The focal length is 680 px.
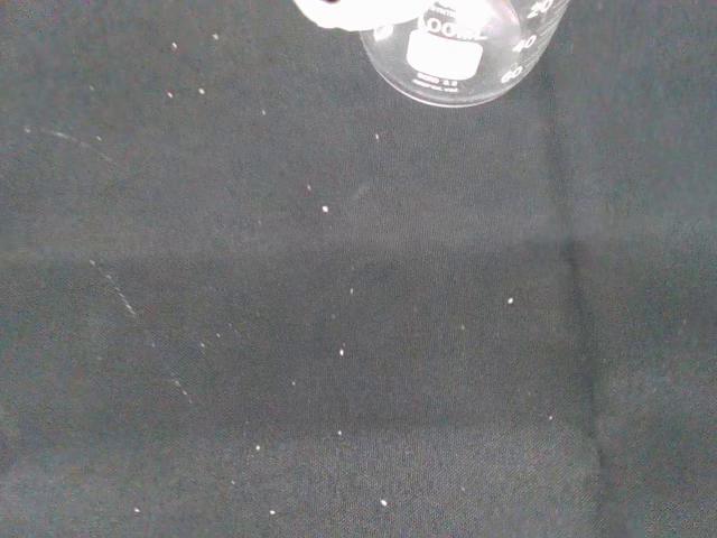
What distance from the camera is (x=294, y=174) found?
0.806ft

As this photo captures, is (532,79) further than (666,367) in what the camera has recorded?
Yes

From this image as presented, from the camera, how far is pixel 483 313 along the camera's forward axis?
0.236m

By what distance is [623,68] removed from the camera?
26.3 centimetres

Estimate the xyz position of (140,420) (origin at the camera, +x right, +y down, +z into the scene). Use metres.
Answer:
(-0.071, 0.049, 0.221)

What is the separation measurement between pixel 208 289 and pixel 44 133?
0.082m

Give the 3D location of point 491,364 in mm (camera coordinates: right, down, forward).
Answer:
(44, 32, 232)

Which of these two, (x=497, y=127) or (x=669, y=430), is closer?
(x=669, y=430)

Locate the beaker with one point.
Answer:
(461, 61)

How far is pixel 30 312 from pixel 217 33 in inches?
4.76

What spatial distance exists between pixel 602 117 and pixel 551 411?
111mm

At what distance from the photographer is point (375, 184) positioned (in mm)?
246

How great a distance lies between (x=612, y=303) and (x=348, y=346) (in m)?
0.093

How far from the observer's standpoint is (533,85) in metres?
0.259

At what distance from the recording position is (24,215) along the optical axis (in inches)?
9.33

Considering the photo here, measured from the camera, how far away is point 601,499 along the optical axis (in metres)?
0.222

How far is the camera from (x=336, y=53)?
0.850 feet
